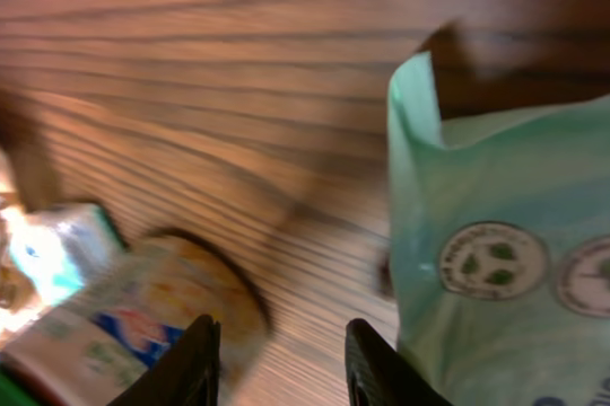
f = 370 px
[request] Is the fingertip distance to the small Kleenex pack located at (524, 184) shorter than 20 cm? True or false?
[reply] true
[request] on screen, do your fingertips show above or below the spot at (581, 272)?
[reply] below
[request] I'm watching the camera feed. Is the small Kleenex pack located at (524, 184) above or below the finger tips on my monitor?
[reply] above
